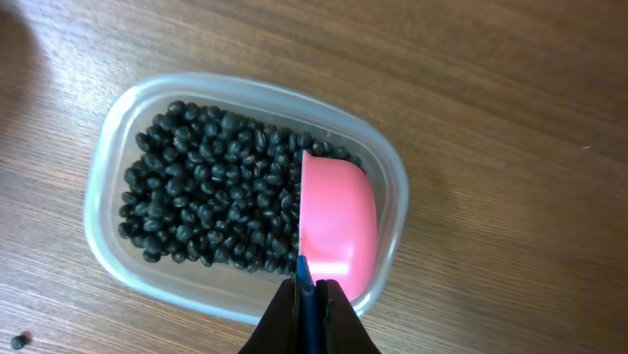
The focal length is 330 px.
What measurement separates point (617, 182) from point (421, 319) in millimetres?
181

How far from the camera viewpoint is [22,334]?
0.792 feet

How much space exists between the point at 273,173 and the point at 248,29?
111 mm

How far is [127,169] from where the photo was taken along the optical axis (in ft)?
0.559

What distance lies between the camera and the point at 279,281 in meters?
0.243

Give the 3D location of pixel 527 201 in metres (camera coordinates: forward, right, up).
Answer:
(0.244, 0.161, -0.018)

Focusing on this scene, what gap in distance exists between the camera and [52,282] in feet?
0.783

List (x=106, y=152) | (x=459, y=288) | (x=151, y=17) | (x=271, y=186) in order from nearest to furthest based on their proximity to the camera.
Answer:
(x=106, y=152)
(x=271, y=186)
(x=151, y=17)
(x=459, y=288)

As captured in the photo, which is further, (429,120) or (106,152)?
(429,120)

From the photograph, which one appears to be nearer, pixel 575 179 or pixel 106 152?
pixel 106 152

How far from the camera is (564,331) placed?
25.4 centimetres

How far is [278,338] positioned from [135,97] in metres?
0.145

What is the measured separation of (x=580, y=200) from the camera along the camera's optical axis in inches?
9.64

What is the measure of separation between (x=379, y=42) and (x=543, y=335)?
0.849 ft

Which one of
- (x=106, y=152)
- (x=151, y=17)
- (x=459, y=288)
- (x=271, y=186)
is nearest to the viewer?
(x=106, y=152)

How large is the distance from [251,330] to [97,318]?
117mm

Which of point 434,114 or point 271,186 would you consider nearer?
point 271,186

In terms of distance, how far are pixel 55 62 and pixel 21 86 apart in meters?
0.030

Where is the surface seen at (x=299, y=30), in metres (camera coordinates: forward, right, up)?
(0.228, -0.010, 0.103)

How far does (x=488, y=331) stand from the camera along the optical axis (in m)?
0.252

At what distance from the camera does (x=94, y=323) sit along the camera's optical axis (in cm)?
24.2

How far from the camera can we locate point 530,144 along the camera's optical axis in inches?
9.45

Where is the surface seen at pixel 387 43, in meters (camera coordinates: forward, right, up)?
(0.231, 0.052, 0.095)
